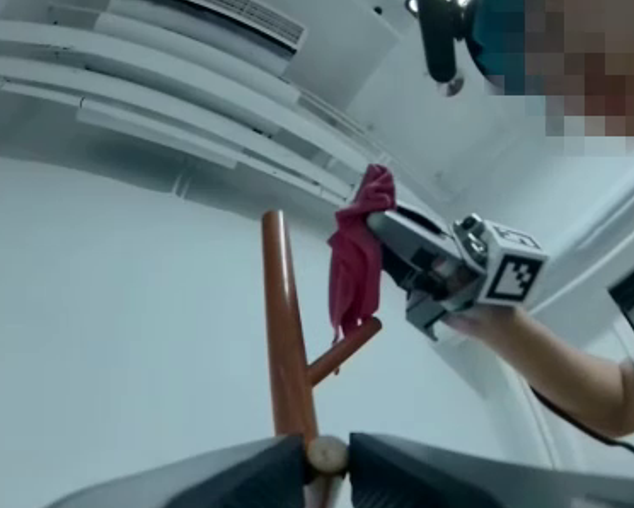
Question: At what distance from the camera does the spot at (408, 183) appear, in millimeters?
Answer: 2066 millimeters

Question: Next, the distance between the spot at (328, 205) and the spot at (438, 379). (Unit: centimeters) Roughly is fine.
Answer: 164 centimeters

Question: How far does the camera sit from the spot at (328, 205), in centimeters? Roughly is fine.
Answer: 228 centimeters

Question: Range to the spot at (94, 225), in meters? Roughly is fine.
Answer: 0.82 meters

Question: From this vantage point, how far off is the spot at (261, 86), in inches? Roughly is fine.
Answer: 45 inches

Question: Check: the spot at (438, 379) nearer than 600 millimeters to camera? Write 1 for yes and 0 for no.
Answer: 0

